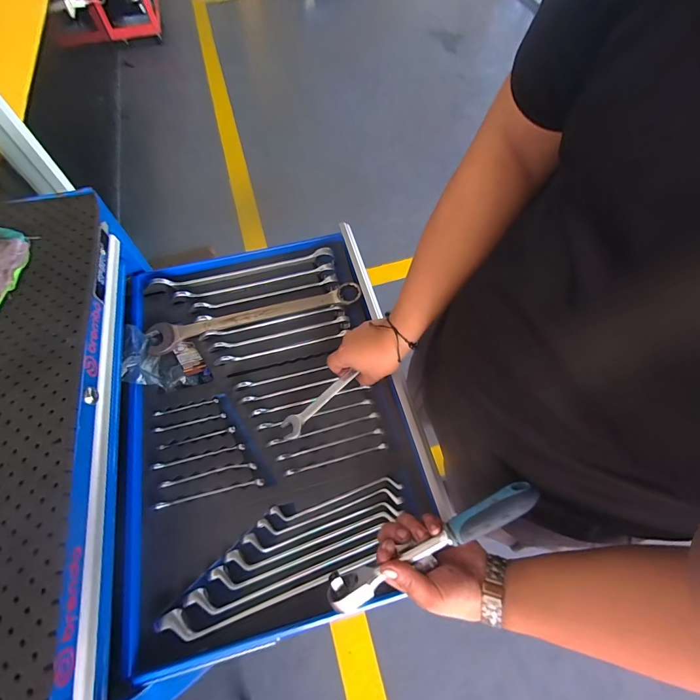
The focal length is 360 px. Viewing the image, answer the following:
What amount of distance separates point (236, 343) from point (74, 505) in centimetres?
31.2

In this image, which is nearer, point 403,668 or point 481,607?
point 481,607

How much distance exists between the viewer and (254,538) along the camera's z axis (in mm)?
478

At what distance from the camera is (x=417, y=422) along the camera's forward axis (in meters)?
0.547

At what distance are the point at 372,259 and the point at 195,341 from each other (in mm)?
1678

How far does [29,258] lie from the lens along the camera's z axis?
493 millimetres

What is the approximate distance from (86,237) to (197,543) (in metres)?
0.451

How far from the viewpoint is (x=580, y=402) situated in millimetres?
296

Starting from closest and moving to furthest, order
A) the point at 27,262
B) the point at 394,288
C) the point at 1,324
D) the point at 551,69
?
1. the point at 551,69
2. the point at 1,324
3. the point at 27,262
4. the point at 394,288

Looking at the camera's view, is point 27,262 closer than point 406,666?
Yes

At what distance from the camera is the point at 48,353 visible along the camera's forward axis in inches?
16.58

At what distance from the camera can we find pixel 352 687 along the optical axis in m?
1.027

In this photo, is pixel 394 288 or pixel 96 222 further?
pixel 394 288

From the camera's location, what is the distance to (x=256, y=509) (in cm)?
49.4

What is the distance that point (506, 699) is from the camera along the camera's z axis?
102.1 cm

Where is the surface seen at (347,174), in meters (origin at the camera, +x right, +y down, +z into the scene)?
(-0.014, -1.092, 2.260)

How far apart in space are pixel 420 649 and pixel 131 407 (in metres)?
1.109

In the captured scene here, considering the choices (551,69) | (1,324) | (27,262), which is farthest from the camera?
(27,262)

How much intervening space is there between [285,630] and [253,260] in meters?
0.571

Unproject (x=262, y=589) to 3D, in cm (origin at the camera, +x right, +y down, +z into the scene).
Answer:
(-10.8, 29.5, 44.8)

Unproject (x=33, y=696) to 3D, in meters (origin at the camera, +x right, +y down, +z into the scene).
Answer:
(-0.246, 0.269, 0.282)

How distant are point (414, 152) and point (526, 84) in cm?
231.2

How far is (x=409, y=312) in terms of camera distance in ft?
1.488
